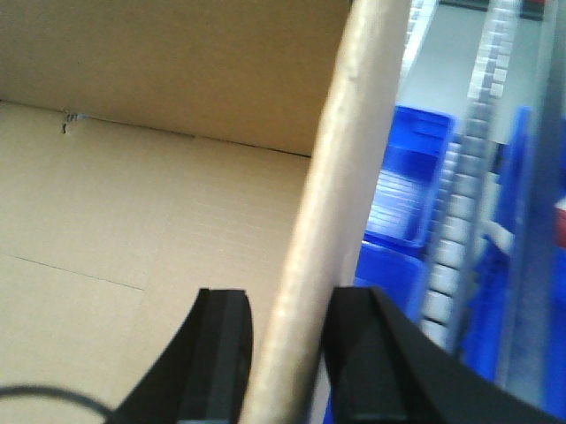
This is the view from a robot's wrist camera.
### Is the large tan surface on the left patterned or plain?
Plain, with a few lines or creases

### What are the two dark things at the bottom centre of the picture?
They are the black fingers of the gripper.

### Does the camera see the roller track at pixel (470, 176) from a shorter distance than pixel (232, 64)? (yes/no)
No.

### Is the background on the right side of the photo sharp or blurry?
Blurry

